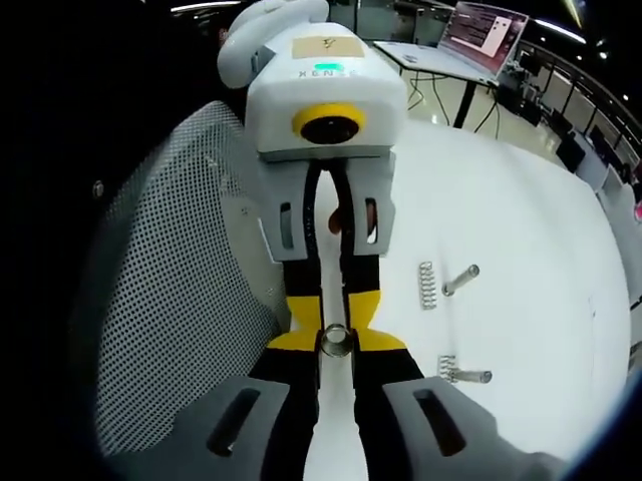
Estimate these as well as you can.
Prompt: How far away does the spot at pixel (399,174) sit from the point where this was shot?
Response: Along the camera's viewing axis, the spot at pixel (399,174) is 0.306 m out.

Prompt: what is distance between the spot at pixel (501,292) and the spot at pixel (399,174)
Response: The spot at pixel (501,292) and the spot at pixel (399,174) sit about 0.228 m from each other.

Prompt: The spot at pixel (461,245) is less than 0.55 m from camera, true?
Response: Yes.

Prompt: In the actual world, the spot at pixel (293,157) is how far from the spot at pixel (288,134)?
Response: The 3D distance between the spot at pixel (293,157) and the spot at pixel (288,134) comes to 0.030 m.

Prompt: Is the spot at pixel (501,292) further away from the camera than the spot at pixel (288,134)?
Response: Yes.

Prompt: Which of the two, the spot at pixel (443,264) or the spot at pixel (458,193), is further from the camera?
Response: Looking at the spot at pixel (443,264) and the spot at pixel (458,193), the one further back is the spot at pixel (458,193).

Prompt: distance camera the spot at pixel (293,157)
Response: From the lens, the spot at pixel (293,157) is about 0.107 m away.

